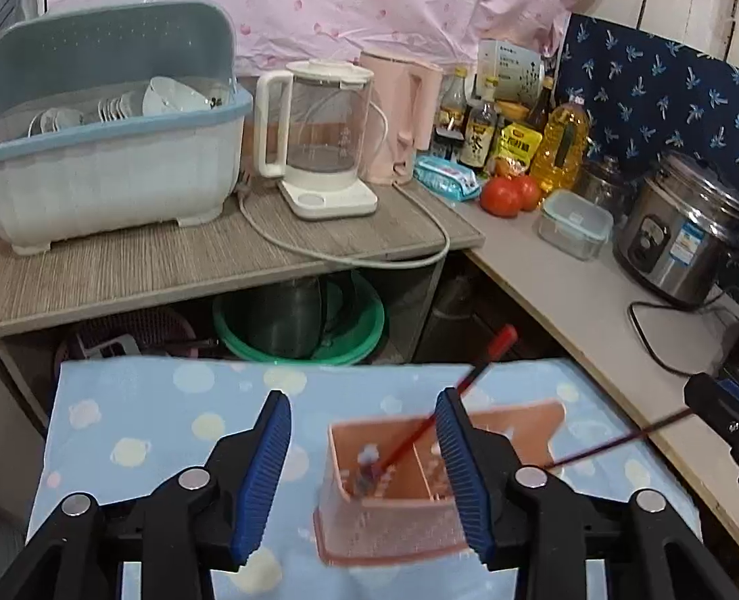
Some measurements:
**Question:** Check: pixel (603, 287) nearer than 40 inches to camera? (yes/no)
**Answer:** yes

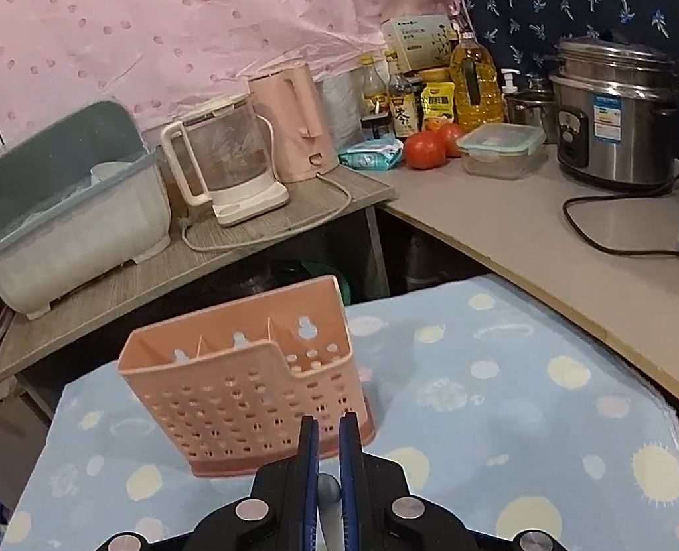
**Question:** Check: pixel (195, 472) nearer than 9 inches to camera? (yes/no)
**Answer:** no

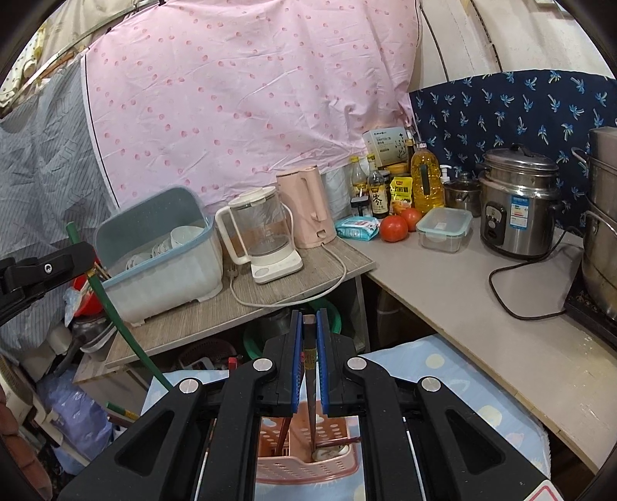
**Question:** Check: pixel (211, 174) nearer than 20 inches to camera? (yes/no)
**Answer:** no

